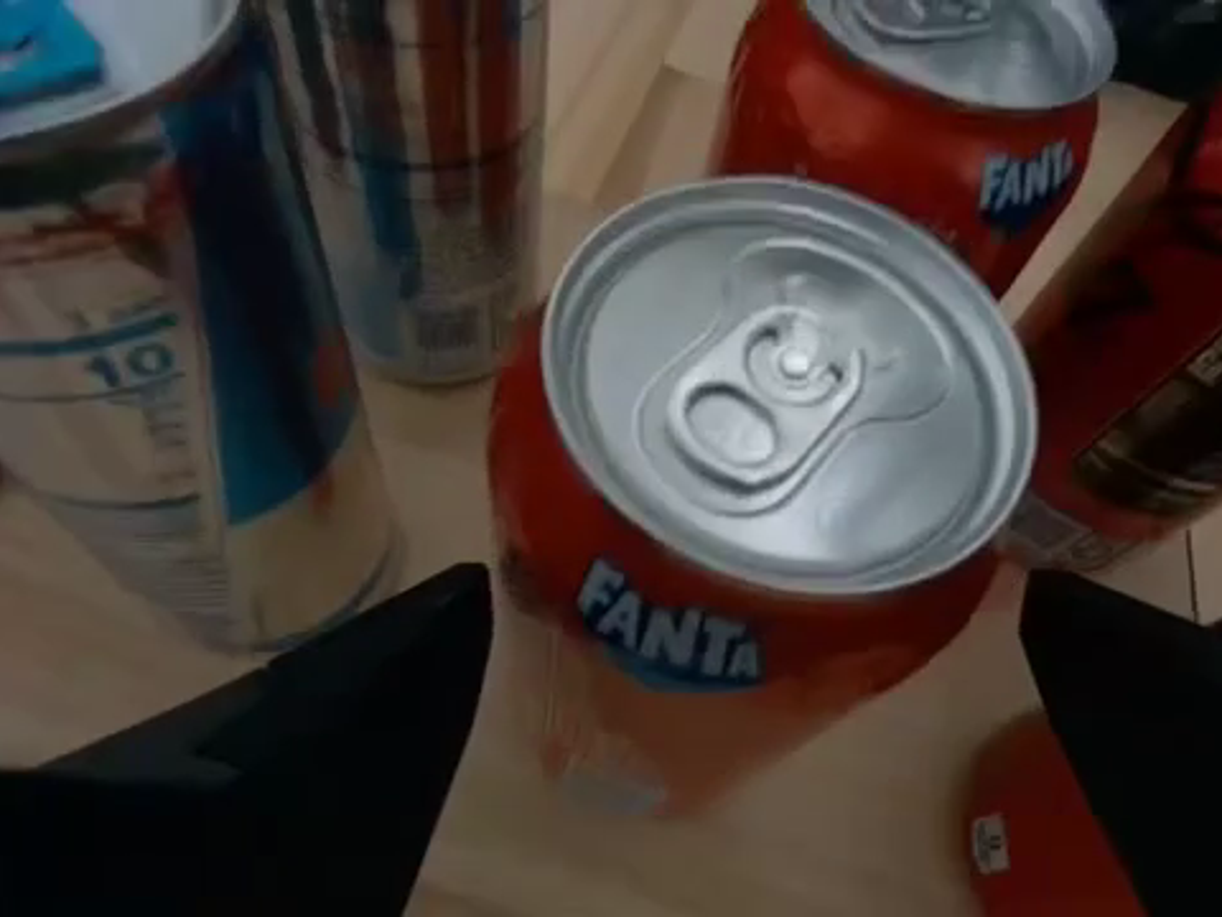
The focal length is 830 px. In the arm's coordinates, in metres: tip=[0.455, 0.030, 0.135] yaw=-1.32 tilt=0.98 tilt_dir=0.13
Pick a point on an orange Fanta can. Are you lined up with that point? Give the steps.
Orange Fanta can: pixel (762, 485)
Going straight down, the gripper lands at: (767, 610)
Offset right in the picture ≈ -0.009 m
Offset up in the picture ≈ -0.003 m
Picture right, in the arm's axes = (cos(yaw), sin(yaw)) = (cos(-1.32), sin(-1.32)) = (0.248, -0.969)
Picture up, in the arm's axes = (-sin(yaw), cos(yaw)) = (0.969, 0.248)
Move = offset right × picture right + offset up × picture up = -0.009 × (0.248, -0.969) + (-0.003) × (0.969, 0.248) = (-0.005, 0.008) m
Target = tip + move = (0.455, 0.030) + (-0.005, 0.008) = (0.450, 0.038) m
Length of the move = √((-0.005)² + 0.008²) = 0.009 m
Lined up (within 0.02 m)? 0.009 < 0.02, so yes
